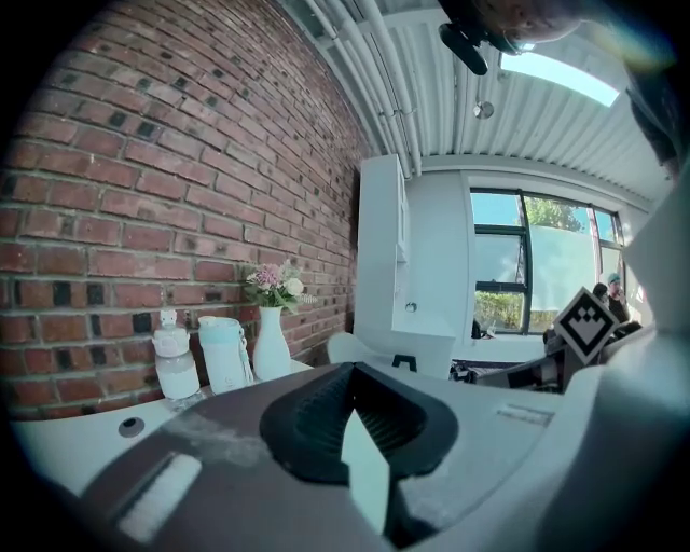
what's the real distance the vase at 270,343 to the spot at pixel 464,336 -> 84.8 inches
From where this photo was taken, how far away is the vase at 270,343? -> 14.6 inches
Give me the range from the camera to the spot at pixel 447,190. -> 73.0 inches
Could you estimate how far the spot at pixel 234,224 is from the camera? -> 14.9 inches
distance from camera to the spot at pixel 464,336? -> 67.2 inches
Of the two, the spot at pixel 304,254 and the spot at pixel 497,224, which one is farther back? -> The spot at pixel 497,224
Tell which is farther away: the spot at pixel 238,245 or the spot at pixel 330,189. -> The spot at pixel 330,189
